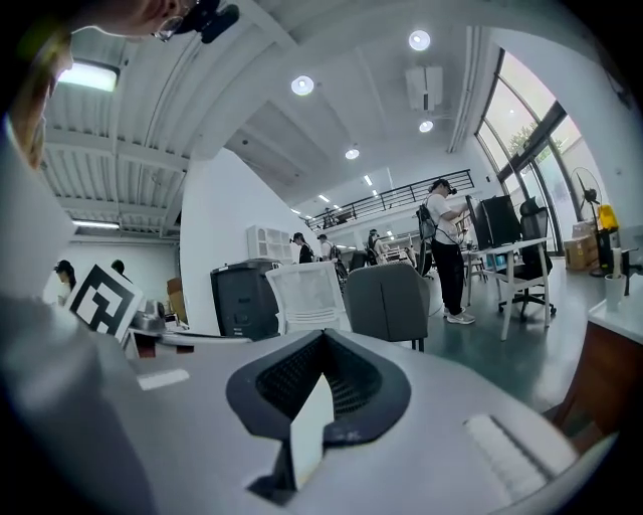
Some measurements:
Camera distance of the spot at pixel (236,185)?
A: 1.18 metres
B: 2.55 metres
B
If you measured from the camera, would the spot at pixel (377,155) or the spot at pixel (243,321) be closer?
A: the spot at pixel (243,321)
B: the spot at pixel (377,155)
A
Let me know the depth of the spot at pixel (242,180).
A: 0.89 metres
B: 1.29 metres
C: 2.72 metres
D: 1.87 metres
C
How far away from the viewer does the spot at pixel (346,160) sit?
A: 5.56 metres
B: 2.98 metres
A
Please tell me the depth of the spot at pixel (266,331) as seen from the camera.
A: 0.77 metres
B: 1.71 metres
C: 1.14 metres
C
Distance between the spot at pixel (377,155) and the spot at pixel (266,331) please
A: 1.88 metres
B: 6.62 metres
C: 1.00 metres
D: 3.53 metres
B
